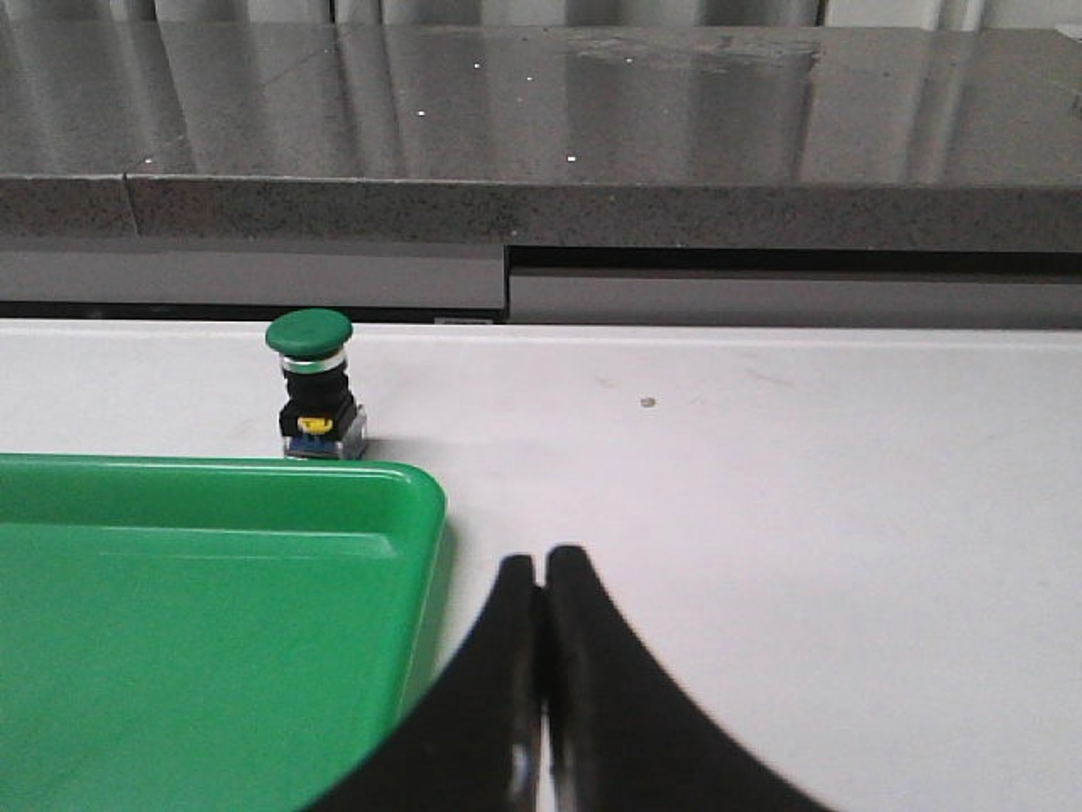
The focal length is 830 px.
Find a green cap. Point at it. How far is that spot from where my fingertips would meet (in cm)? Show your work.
Where the fingertips would meet: pixel (557, 614), depth: about 11.7 cm
Green cap: pixel (301, 334), depth: about 37.1 cm
Ahead = object depth - fingertip depth = 37.1 - 11.7 = 25.4 cm
Right of the fingertips: about -10.7 cm
Down from the fingertips: about -5.5 cm
Total distance = sqrt(ahead^2 + right^2 + down^2) = sqrt(25.4^2 + (-10.7)^2 + (-5.5)^2) = 28.1 cm
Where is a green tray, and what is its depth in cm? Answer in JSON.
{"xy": [212, 616], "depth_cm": 32.9}
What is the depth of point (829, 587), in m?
0.345
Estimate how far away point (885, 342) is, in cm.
52.5
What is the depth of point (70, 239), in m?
0.521
